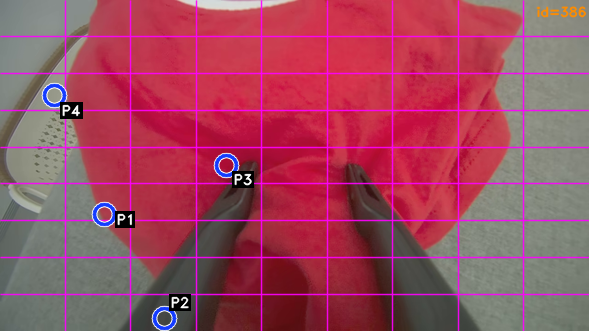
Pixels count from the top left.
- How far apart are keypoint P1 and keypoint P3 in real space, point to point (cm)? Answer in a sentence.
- The real-world distance between keypoint P1 and keypoint P3 is approximately 5.7 cm.
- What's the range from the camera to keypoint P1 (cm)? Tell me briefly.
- The depth at keypoint P1 is 9.8 cm.
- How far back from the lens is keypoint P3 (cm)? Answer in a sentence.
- The image puts keypoint P3 at a depth of 11.3 cm.
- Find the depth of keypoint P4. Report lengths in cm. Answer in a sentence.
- The distance between the lens and keypoint P4 is 34.9 cm.
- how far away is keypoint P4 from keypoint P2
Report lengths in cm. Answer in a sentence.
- distance from keypoint P2 to keypoint P4 is roughly 49.0 cm
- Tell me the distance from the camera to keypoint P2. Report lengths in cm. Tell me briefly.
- Keypoint P2 appears at a camera distance of 5.0 cm.
